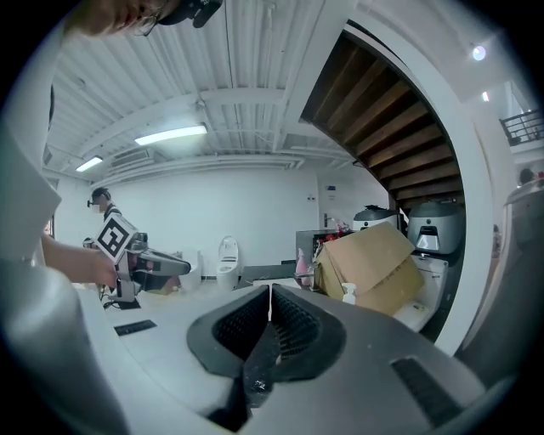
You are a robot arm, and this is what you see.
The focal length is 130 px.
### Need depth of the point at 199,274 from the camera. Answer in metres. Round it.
2.29 m

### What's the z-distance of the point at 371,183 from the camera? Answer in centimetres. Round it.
319 cm

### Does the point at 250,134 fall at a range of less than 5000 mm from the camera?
Yep

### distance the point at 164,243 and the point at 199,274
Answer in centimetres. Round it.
113 cm

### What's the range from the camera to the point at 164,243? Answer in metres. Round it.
2.38 m

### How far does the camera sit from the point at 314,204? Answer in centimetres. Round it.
294 cm

